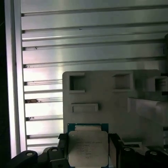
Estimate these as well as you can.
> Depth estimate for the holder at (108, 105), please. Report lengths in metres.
0.303 m.
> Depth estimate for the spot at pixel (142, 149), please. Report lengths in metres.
0.297 m.
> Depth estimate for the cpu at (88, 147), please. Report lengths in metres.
0.141 m.
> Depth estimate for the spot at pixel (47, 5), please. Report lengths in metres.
0.316 m.
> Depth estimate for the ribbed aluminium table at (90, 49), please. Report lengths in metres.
0.314 m.
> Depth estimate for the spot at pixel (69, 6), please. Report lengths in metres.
0.317 m.
